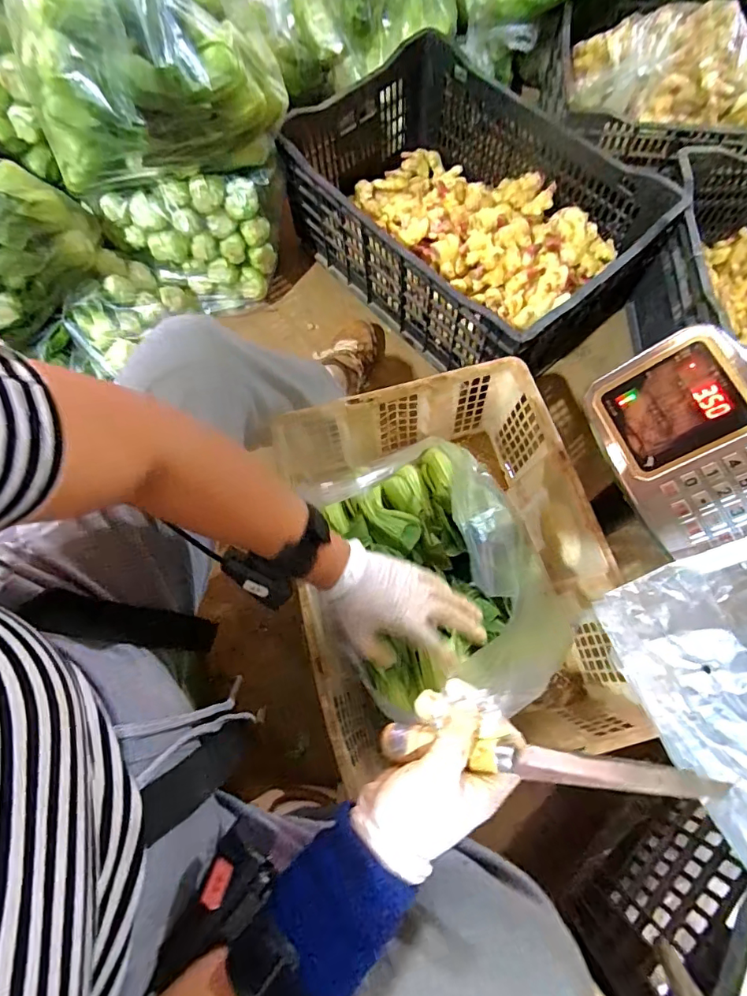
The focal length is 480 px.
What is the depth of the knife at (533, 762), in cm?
29.6
